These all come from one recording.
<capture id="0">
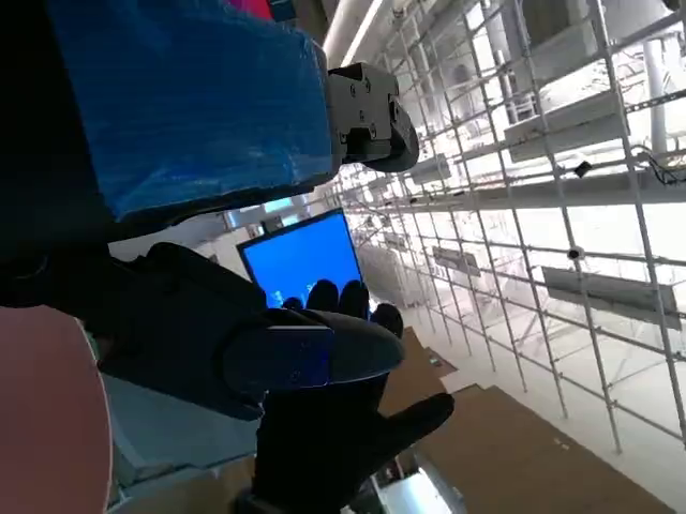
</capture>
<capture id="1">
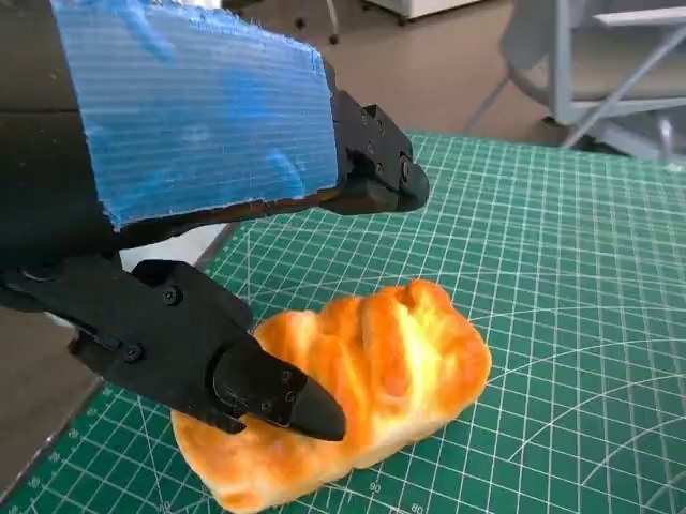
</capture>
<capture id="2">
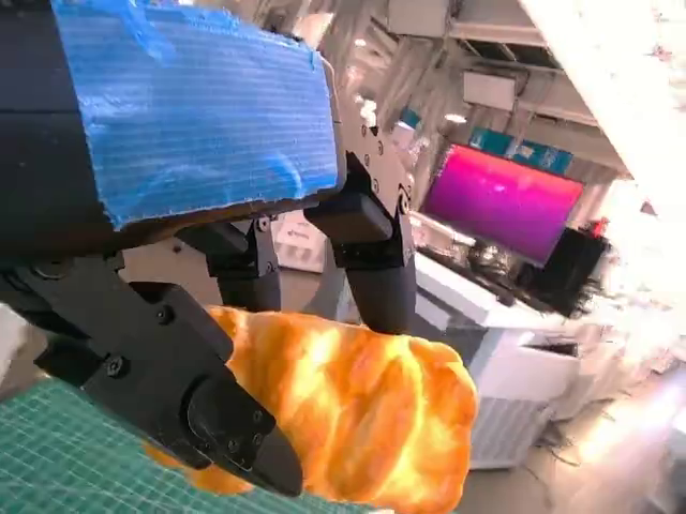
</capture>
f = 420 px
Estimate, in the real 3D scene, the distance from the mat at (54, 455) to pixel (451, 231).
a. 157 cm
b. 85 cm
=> a
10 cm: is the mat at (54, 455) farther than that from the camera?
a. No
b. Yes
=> b
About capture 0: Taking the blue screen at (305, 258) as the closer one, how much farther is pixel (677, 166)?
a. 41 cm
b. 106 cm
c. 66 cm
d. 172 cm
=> c
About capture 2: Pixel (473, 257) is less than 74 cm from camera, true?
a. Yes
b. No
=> b
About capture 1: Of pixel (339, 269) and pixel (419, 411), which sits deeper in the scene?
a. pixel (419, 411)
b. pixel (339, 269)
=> b
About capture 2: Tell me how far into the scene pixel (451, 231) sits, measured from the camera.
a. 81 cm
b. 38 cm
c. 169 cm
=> c
